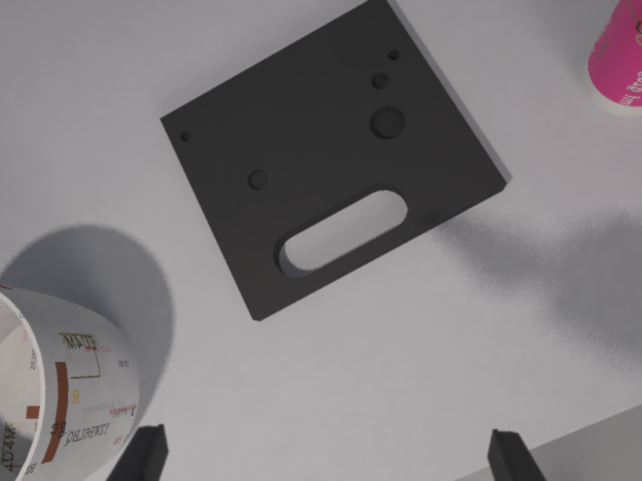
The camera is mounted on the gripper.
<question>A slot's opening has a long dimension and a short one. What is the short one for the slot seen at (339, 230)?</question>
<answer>about 35 millimeters</answer>
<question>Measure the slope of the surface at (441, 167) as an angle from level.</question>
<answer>about 0 deg</answer>
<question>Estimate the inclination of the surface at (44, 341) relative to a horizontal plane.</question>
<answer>about 90 deg</answer>
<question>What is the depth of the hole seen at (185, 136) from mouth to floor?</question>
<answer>about 5 millimeters</answer>
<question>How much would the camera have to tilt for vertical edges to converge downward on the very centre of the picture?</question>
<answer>about 16 deg</answer>
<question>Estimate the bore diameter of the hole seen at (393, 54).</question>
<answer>about 9 millimeters</answer>
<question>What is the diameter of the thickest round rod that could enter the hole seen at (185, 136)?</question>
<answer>about 9 millimeters</answer>
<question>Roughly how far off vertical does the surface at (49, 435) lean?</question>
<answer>about 0 deg</answer>
